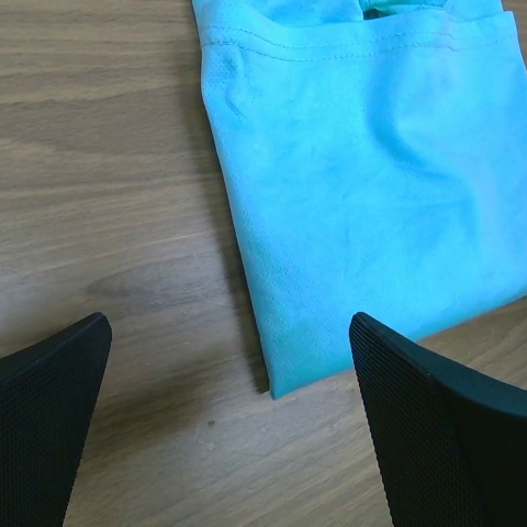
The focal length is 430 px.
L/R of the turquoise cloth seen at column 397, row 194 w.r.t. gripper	right
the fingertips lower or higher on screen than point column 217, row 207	lower
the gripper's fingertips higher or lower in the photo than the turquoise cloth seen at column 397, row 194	lower
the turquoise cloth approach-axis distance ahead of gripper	0.091 m
